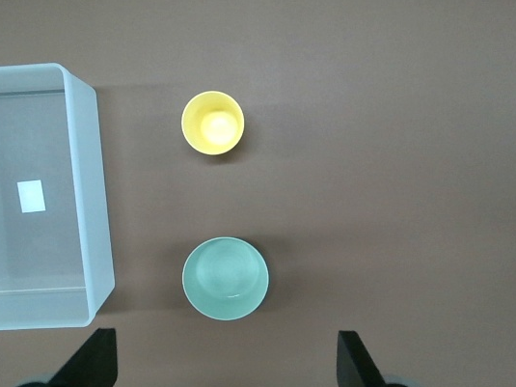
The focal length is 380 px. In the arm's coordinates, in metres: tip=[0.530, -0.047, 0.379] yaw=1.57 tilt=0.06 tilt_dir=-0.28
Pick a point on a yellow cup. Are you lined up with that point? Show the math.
Yellow cup: at (212, 119)
Where the gripper would land: (250, 200)
Gap right in the picture: about -0.051 m
Gap up in the picture: about 0.118 m
Picture right, in the arm's axes = (cos(yaw), sin(yaw)) = (cos(1.57), sin(1.57)) = (0.001, 1.000)
Picture up, in the arm's axes = (-sin(yaw), cos(yaw)) = (-1.000, 0.001)
Move = gap right * picture right + gap up * picture up = -0.051 * (0.001, 1.000) + 0.118 * (-1.000, 0.001) = (-0.118, -0.051) m
New position = tip + move = (0.530, -0.047) + (-0.118, -0.051) = (0.412, -0.098) m
Distance to move = sqrt((-0.118)^2 + (-0.051)^2) = 0.129 m
Lined up (within 0.02 m)? 0.129 >= 0.02, so no
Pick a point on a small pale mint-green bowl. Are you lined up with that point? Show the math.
Small pale mint-green bowl: at (225, 270)
Where the gripper would land: (250, 200)
Gap right in the picture: about -0.040 m
Gap up in the picture: about -0.106 m
Picture right, in the arm's axes = (cos(yaw), sin(yaw)) = (cos(1.57), sin(1.57)) = (0.001, 1.000)
Picture up, in the arm's axes = (-sin(yaw), cos(yaw)) = (-1.000, 0.001)
Move = gap right * picture right + gap up * picture up = -0.040 * (0.001, 1.000) + (-0.106) * (-1.000, 0.001) = (0.106, -0.040) m
New position = tip + move = (0.530, -0.047) + (0.106, -0.040) = (0.636, -0.087) m
Distance to move = sqrt(0.106^2 + (-0.040)^2) = 0.113 m
Lined up (within 0.02 m)? 0.113 >= 0.02, so no
